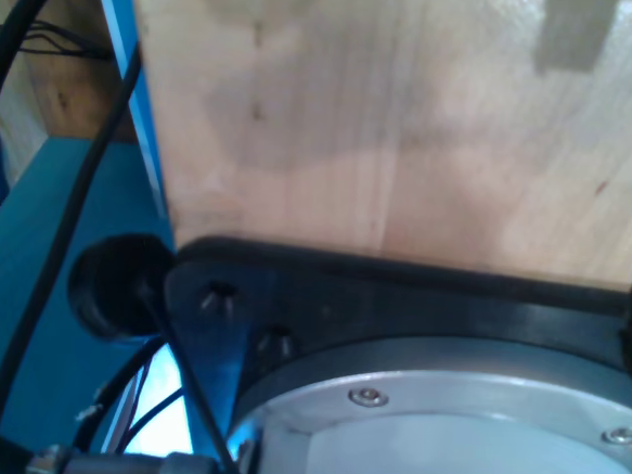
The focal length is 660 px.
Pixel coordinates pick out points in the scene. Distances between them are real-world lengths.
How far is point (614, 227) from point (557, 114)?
0.028 m

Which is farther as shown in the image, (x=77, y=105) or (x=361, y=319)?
(x=77, y=105)

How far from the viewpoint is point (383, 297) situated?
0.132m

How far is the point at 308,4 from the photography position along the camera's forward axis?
96 millimetres

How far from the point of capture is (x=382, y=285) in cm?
13.0

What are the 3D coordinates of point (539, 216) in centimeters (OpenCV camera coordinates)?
(4.0, -0.4, 11.9)

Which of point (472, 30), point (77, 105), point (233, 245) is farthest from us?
point (77, 105)

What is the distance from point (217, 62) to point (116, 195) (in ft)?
3.954

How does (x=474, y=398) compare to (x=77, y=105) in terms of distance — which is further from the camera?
(x=77, y=105)

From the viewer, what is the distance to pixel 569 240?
0.403 ft

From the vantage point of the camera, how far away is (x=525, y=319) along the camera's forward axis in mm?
131

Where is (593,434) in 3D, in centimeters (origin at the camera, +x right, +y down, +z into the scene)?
(5.8, 4.2, 14.1)

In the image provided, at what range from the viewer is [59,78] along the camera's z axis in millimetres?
1279

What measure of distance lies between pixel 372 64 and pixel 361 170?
2.1cm

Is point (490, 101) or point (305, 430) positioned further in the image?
point (305, 430)

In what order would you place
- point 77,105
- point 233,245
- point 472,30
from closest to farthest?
point 472,30 < point 233,245 < point 77,105

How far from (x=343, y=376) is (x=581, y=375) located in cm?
4.7

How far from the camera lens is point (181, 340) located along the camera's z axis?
0.153 metres

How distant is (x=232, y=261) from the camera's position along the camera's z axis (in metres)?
0.132

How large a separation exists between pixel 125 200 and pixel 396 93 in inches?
47.16

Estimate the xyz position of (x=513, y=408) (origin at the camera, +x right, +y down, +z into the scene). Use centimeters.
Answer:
(4.1, 3.5, 13.7)

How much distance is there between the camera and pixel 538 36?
0.095 m

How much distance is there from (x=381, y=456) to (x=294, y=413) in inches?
0.94
